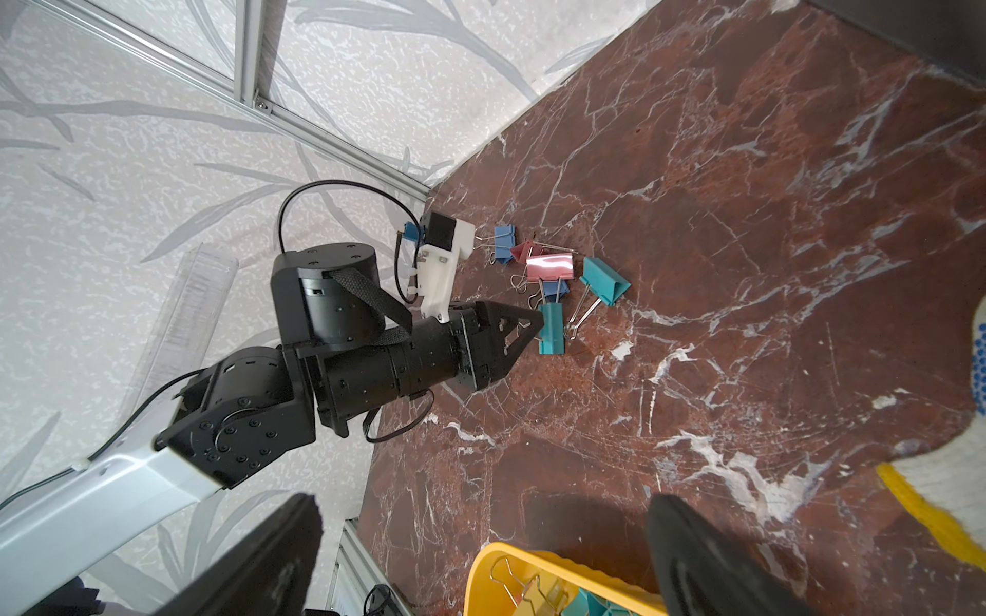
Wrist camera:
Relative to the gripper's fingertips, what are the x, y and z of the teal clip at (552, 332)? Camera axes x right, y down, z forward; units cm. [7.4, -2.9, 26.8]
